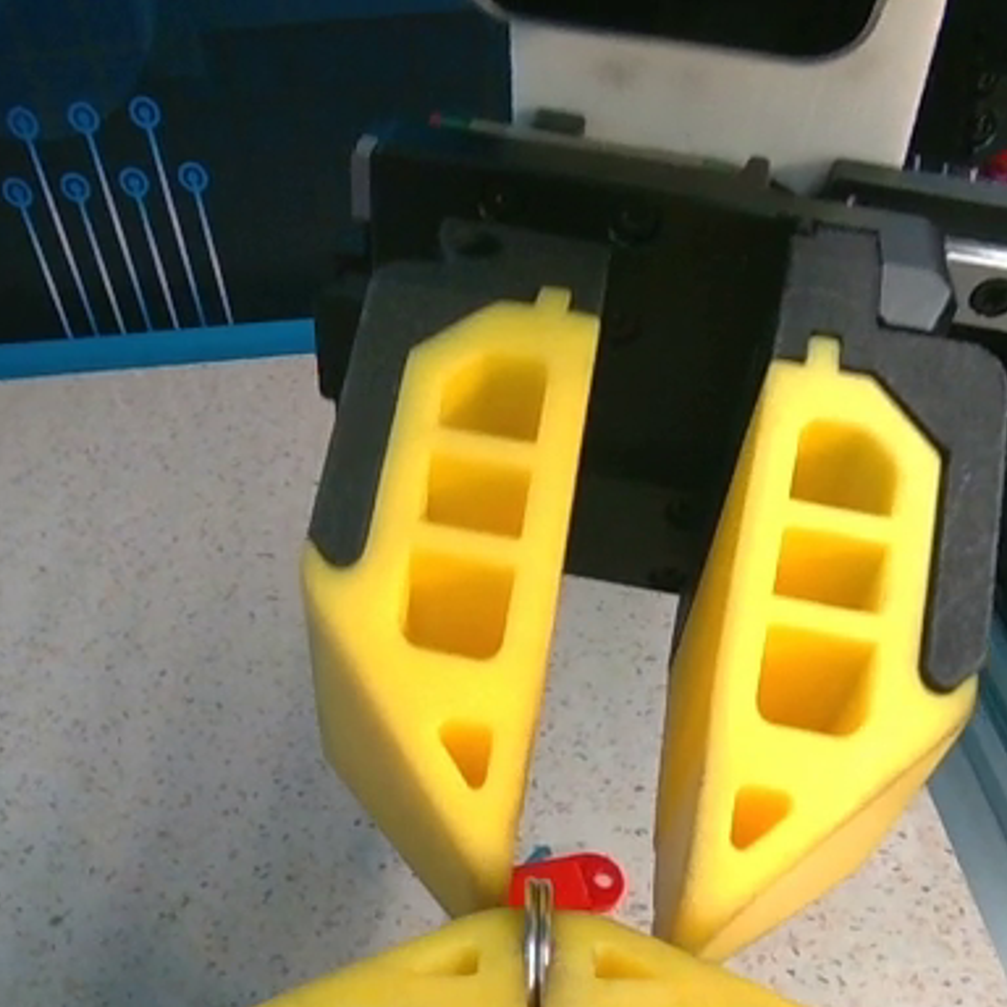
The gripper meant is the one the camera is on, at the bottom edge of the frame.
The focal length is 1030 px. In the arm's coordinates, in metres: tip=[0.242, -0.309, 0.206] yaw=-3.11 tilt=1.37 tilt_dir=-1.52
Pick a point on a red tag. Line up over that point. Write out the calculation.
Red tag: at (586, 882)
Going straight down, the gripper lands: below the image
Gap right in the image ≈ -0.002 m
Gap up in the image ≈ 0.146 m
Image right, in the arm's axes = (cos(yaw), sin(yaw)) = (cos(-3.11), sin(-3.11)) = (-1.000, -0.032)
Image up, in the arm's axes = (-sin(yaw), cos(yaw)) = (0.032, -1.000)
Move = gap right × image right + gap up × image up = -0.002 × (-1.000, -0.032) + 0.146 × (0.032, -1.000) = (0.007, -0.146) m
Goal = tip + move = (0.242, -0.309) + (0.007, -0.146) = (0.249, -0.455) m
Length of the move = √(0.007² + (-0.146)²) = 0.146 m
Lined up before the move (within 0.02 m)? 0.146 ≥ 0.02, so no
